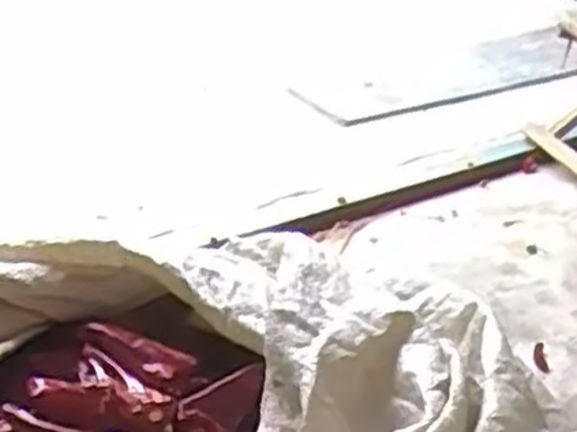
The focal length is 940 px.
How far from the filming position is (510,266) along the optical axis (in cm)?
141.5

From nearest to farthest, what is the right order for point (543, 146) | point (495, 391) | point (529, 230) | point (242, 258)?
point (495, 391) < point (242, 258) < point (529, 230) < point (543, 146)

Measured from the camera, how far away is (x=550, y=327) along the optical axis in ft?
4.215

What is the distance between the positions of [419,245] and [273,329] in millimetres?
907

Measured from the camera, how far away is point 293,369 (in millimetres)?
655

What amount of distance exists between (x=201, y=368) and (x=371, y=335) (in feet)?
0.417

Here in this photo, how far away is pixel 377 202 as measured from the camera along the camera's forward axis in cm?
160.4

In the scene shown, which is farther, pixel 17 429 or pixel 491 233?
pixel 491 233

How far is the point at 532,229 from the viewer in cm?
152.9

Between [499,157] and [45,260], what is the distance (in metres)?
1.199

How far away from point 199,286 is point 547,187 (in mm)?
1110

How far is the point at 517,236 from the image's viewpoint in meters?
1.540

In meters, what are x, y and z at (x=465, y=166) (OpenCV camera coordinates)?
(0.324, -0.089, 1.731)

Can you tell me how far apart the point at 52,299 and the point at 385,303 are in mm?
252

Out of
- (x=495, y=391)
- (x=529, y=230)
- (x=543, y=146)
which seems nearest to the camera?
(x=495, y=391)

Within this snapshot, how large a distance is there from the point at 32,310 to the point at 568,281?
3.038 ft

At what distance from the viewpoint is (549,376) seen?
1.195m

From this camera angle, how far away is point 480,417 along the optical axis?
2.159 ft

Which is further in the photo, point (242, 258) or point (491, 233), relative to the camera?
point (491, 233)

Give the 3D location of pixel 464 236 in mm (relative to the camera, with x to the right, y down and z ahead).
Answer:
(293, 35, 1566)

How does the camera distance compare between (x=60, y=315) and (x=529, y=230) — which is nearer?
(x=60, y=315)

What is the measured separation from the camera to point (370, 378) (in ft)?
2.199

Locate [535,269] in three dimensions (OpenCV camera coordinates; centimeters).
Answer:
(37.5, 8.1, 142.2)
